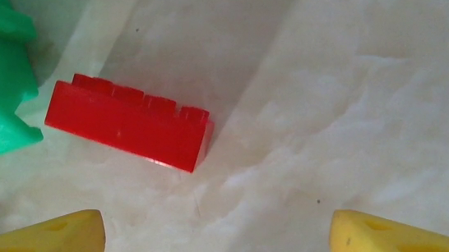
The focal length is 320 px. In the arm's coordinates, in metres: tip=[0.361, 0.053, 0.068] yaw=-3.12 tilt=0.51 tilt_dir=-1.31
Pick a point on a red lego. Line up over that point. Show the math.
Red lego: at (104, 112)
Going straight down, the gripper lands at: (233, 184)
Gap right in the image ≈ -0.047 m
Gap up in the image ≈ 0.033 m
Image right, in the arm's axes = (cos(yaw), sin(yaw)) = (cos(-3.12), sin(-3.12)) = (-1.000, -0.022)
Image up, in the arm's axes = (-sin(yaw), cos(yaw)) = (0.022, -1.000)
Move = gap right × image right + gap up × image up = -0.047 × (-1.000, -0.022) + 0.033 × (0.022, -1.000) = (0.048, -0.032) m
New position = tip + move = (0.361, 0.053) + (0.048, -0.032) = (0.409, 0.021) m
Distance to move = √(0.048² + (-0.032)²) = 0.058 m
Lined up already (within 0.02 m)? 0.058 ≥ 0.02, so no
